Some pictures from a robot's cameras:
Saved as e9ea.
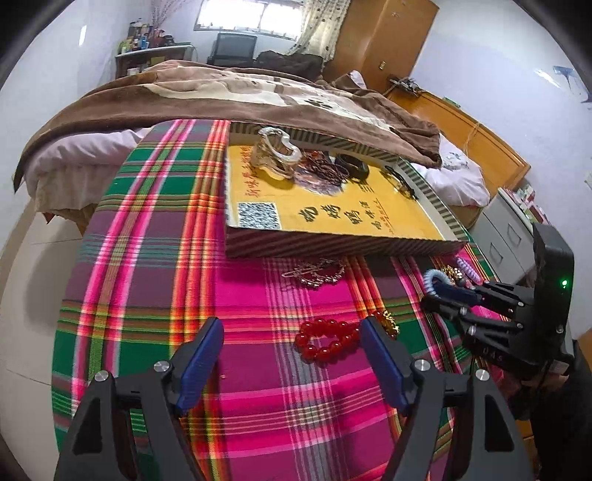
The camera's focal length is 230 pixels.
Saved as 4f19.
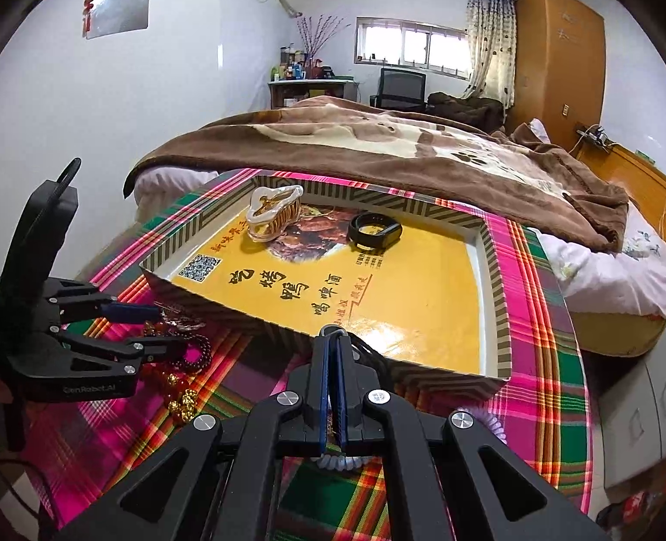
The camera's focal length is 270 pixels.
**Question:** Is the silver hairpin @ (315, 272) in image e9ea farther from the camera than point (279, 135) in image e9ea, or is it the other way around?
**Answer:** point (279, 135) in image e9ea

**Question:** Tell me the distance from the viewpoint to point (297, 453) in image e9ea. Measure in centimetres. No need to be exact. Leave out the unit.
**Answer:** 10

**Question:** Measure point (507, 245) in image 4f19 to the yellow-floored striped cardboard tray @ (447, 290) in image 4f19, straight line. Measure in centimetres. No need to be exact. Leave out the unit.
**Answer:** 16

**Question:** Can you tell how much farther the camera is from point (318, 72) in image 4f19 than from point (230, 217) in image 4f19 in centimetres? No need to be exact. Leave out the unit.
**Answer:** 173

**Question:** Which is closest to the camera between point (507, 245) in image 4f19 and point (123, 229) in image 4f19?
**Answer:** point (507, 245) in image 4f19

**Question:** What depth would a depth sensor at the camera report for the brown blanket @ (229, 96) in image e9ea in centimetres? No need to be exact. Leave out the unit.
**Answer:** 61

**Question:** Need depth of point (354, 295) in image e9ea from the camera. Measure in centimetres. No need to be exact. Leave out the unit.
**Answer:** 19

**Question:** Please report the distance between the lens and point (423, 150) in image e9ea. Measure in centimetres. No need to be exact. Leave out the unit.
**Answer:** 87

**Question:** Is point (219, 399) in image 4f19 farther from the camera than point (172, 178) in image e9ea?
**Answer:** No

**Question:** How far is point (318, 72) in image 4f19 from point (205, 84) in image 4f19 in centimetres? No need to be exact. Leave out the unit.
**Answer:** 121

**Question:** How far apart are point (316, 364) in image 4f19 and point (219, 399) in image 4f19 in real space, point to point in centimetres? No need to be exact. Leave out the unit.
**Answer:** 12

